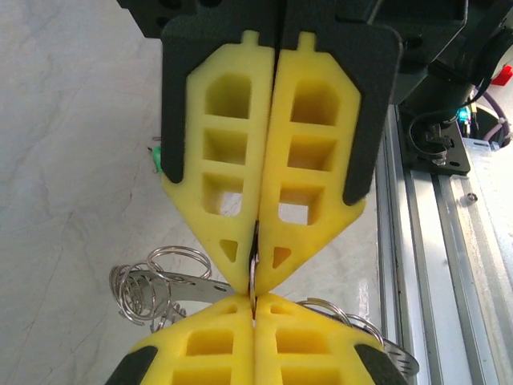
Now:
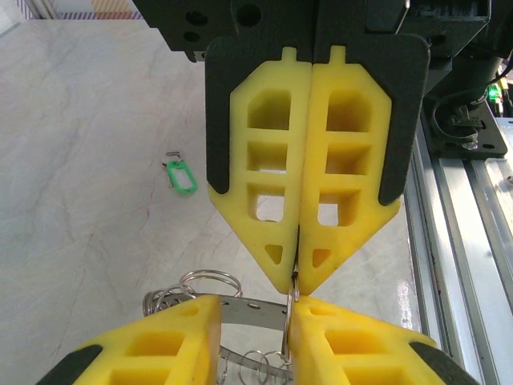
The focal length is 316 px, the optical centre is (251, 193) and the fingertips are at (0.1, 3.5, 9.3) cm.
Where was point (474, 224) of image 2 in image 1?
[435, 233]
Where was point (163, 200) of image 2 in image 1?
[147, 184]
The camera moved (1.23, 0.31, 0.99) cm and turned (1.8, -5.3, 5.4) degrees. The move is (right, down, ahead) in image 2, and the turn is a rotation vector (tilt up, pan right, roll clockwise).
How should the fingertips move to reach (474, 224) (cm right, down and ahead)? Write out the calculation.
Match in image 1: (435, 233)
Lens distortion: small
Without the rotation = (435, 233) rotated by (-1.8, 5.3, -5.4) degrees = (481, 226)
Disparity in x = 481 - 474 = 7 px, too small to triangulate
Depth by eye: about 26.5 cm
Right of the camera: about 19.0 cm
Down from the camera: about 2.6 cm
Offset = (right, down, depth) - fingertips = (19.0, 2.6, 26.5) - (0.1, 3.5, 9.3) = (18.9, -0.9, 17.2) cm
Would the fingertips close on that exact spot? no
